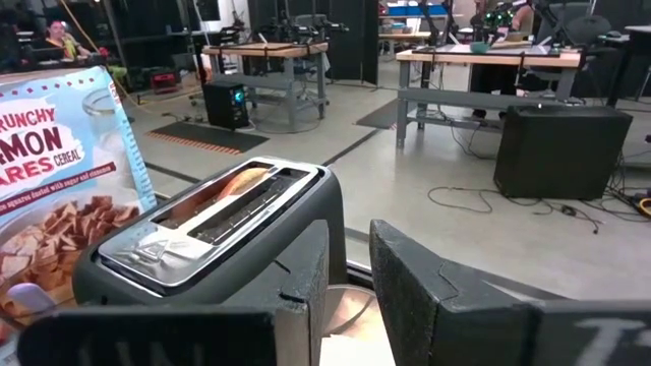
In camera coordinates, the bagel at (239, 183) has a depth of 33.5 cm.
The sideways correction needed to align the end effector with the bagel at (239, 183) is 9.7 cm to the left.
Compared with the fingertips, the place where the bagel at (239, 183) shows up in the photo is higher.
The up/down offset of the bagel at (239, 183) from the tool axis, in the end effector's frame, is 6.5 cm down.
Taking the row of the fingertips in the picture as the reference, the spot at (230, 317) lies below it.
